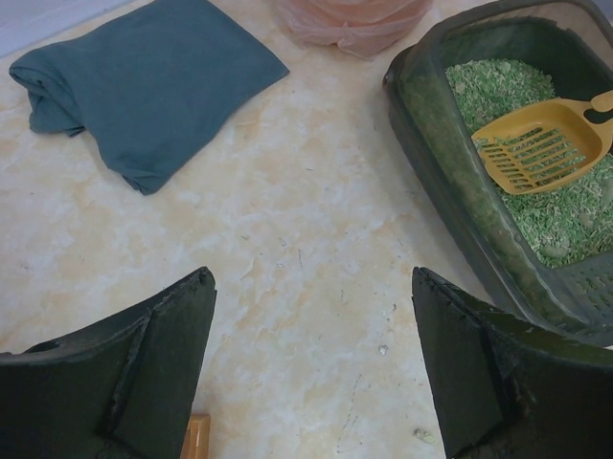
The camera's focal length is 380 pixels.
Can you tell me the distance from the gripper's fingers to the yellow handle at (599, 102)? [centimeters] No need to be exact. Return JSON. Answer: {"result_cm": 38}
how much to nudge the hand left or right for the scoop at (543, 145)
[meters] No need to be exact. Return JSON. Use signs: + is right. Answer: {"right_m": 0.25}
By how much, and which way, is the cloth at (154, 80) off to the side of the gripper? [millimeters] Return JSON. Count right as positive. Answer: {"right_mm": -179}
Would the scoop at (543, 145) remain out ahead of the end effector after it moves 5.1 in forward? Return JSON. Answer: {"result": true}
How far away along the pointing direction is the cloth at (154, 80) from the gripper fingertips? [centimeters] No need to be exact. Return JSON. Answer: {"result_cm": 31}
